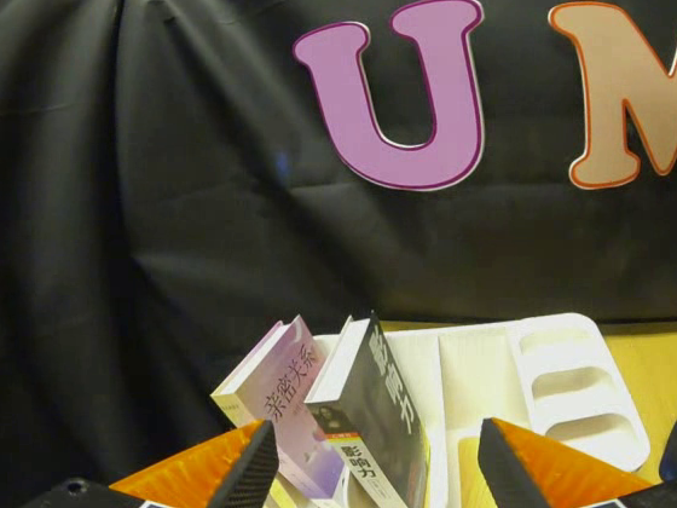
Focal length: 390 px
Prompt: What's the z-distance of the purple book at (283, 394) from the camera?
a: 343 millimeters
b: 216 millimeters
Response: a: 343 millimeters

Prompt: Is it more than 200 millimeters from the camera to the black book at (380, 419)?
a: Yes
b: No
Response: a: Yes

Prompt: Which is the more distant of the white bookshelf rack at (550, 384) and the surface at (347, 40)?
a: the white bookshelf rack at (550, 384)
b: the surface at (347, 40)
Response: b: the surface at (347, 40)

Prompt: closer one? the surface at (325, 317) / the surface at (462, 436)
a: the surface at (325, 317)
b: the surface at (462, 436)
Response: b: the surface at (462, 436)

Prompt: Estimate the camera's range to the surface at (629, 73).
a: 342 millimeters
b: 219 millimeters
c: 534 millimeters
Response: a: 342 millimeters

